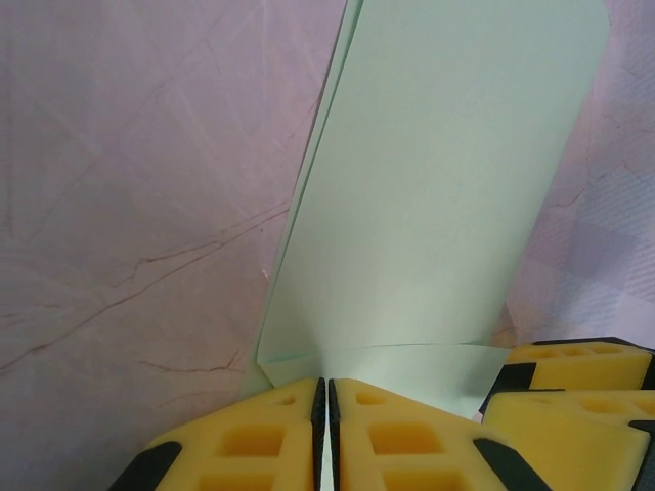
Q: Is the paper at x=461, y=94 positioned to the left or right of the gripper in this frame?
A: Right
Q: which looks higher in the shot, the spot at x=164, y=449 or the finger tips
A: The finger tips
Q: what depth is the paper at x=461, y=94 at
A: Roughly 9.1 cm
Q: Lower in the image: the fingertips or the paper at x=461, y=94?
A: The fingertips
